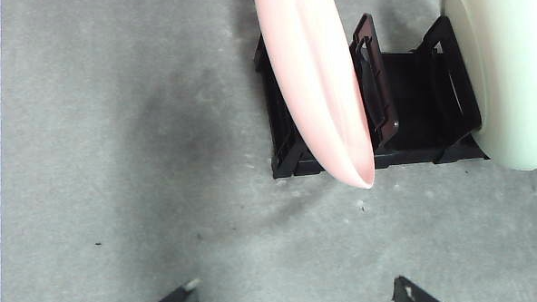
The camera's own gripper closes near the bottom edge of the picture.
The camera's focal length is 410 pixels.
Horizontally, the green plate at (508, 65) is offset from the gripper to the right.
Ignoring sideways offset, the green plate at (508, 65) is ahead of the fingertips along the tool axis by 17.1 centimetres.
Measured left/right from the fingertips, the pink plate at (313, 75) sits 0.7 centimetres right.
The pink plate at (313, 75) appears at a camera distance of 21.9 centimetres.
In gripper coordinates, the vertical delta from the gripper's pointing axis to the green plate at (508, 65) is 5.4 centimetres up.
